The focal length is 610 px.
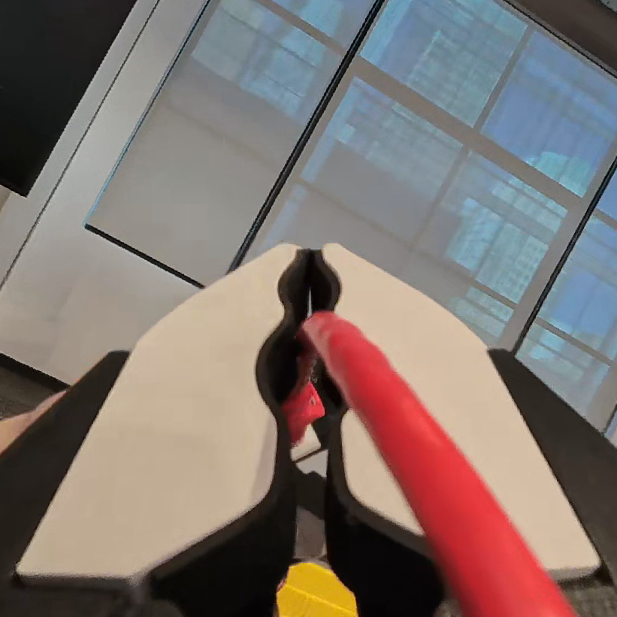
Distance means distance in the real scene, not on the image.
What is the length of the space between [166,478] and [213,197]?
9.687ft

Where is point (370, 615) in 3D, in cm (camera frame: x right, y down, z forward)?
(0.8, 3.8, 7.7)

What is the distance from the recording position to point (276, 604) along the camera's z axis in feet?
1.683

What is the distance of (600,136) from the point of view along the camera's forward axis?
322.4 cm

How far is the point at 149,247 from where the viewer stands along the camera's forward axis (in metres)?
2.912

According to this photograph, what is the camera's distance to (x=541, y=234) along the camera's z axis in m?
3.243

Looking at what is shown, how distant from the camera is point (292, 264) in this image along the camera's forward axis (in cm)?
11.7

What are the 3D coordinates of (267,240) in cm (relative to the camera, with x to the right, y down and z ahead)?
(-20.0, -34.9, 300.4)

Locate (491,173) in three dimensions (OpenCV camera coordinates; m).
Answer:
(0.968, -0.720, 3.158)

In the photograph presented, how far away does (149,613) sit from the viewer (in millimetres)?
62

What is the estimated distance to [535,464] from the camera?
7.7 cm

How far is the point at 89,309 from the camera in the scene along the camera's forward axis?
2.864m

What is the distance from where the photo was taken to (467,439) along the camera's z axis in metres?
0.080
